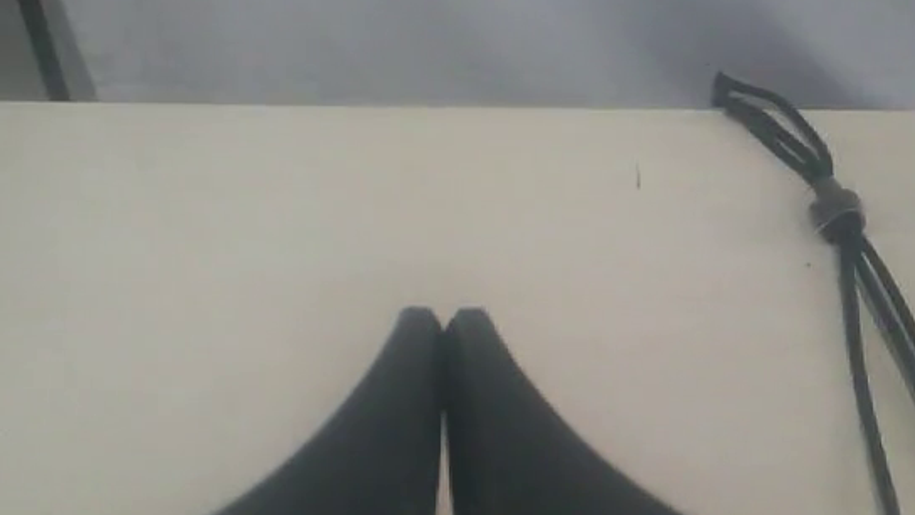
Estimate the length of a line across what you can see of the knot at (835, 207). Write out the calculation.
True size: about 3.2 cm
Endpoints: (811, 218), (859, 198)
Size in the image = sqrt((859 - 811)^2 + (218 - 198)^2) = 52 px
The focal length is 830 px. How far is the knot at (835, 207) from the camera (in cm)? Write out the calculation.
Depth = focal length * true size / size in the image = 830 * 3.2 / 52 = 51.1 cm
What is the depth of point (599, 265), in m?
0.508
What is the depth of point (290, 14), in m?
0.901
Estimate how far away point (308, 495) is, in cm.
6.9
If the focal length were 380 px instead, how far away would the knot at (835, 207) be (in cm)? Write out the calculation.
Depth = focal length * true size / size in the image = 380 * 3.2 / 52 = 23.4 cm
